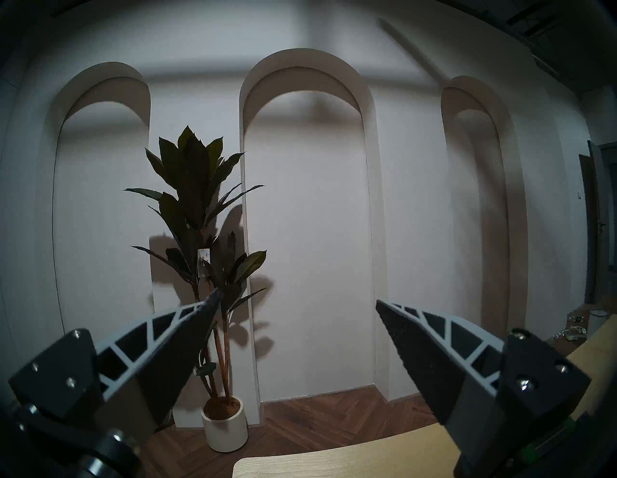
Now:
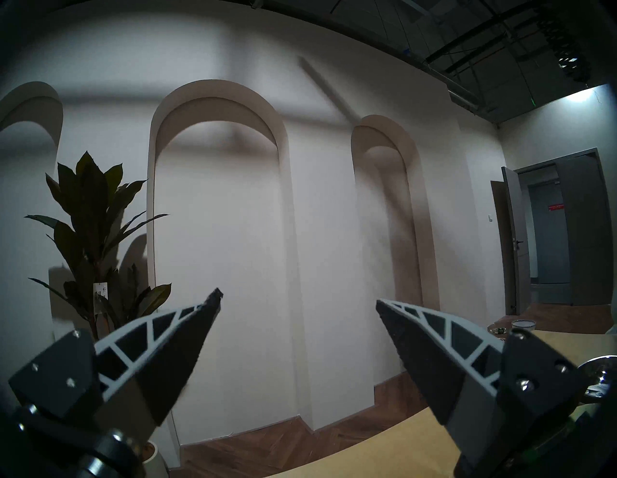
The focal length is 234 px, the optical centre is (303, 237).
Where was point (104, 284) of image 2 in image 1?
[207, 250]
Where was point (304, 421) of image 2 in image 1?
[379, 390]
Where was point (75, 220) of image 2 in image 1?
[180, 191]
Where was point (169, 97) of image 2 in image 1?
[254, 70]
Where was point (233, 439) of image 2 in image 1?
[310, 400]
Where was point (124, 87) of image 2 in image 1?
[209, 63]
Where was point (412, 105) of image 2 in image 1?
[500, 67]
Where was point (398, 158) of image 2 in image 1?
[490, 123]
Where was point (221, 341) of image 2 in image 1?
[306, 306]
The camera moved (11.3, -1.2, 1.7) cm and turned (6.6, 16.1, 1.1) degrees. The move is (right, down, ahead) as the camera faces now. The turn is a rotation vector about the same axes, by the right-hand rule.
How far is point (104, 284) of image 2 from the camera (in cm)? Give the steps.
Match in image 1: (207, 250)
Lens distortion: too large to triangulate
Depth by eye: about 85.4 cm
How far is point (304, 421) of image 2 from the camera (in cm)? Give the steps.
Match in image 1: (379, 390)
Lens distortion: too large to triangulate
Depth by eye: about 138.5 cm
